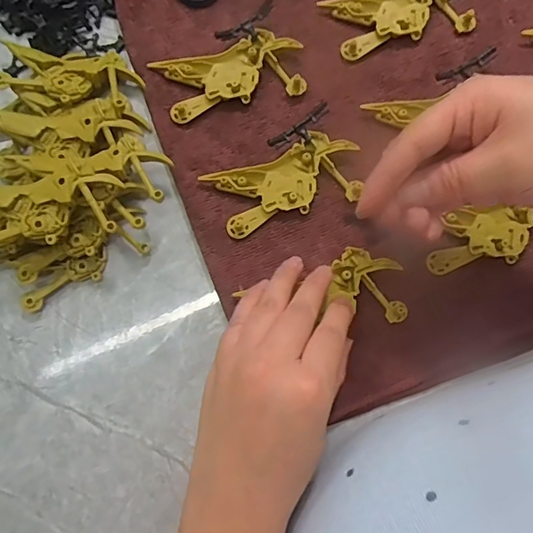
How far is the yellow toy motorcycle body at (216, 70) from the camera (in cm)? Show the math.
Edge pixels: (165, 77), (302, 44)
Actual span ≈ 10.1 cm
Span in pixels = √((302 − 165)² + (77 − 44)²) = 141 px
Focal length ≈ 480 px
Distance = focal length × actual span / span in pixels = 480 × 10.1 / 141 = 34.4 cm
